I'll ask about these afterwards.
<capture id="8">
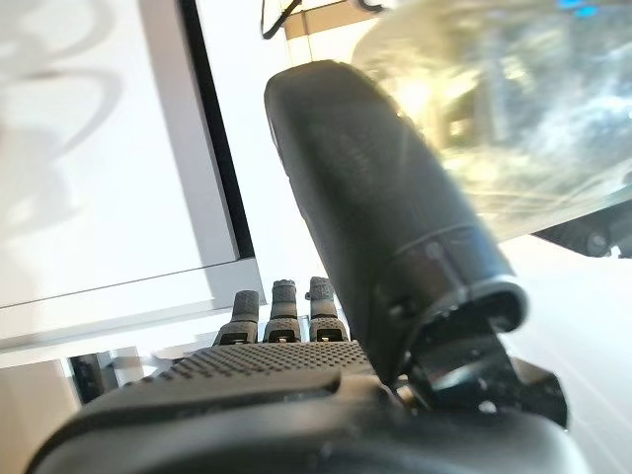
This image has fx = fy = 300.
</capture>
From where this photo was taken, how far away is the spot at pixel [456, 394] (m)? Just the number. 0.052
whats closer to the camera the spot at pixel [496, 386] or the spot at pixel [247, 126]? spot at pixel [496, 386]
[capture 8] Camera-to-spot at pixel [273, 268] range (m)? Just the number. 0.343
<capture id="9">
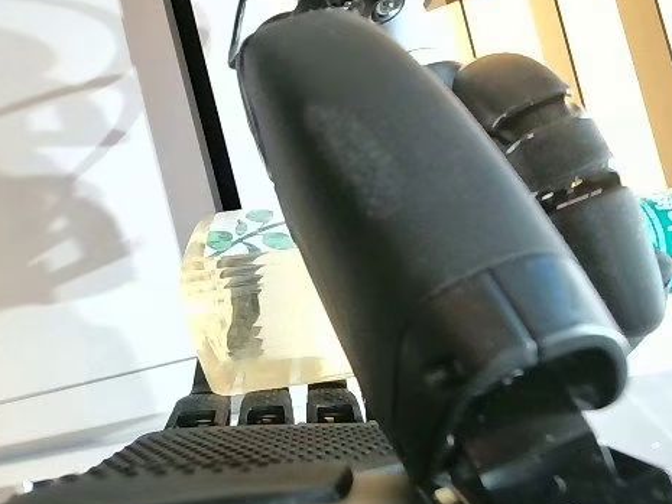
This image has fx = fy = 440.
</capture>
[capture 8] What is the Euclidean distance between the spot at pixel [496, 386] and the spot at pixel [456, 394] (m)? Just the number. 0.007
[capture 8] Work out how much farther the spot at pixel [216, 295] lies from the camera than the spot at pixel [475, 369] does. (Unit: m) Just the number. 0.321
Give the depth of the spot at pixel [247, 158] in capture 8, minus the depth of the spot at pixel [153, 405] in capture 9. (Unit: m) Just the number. -0.076
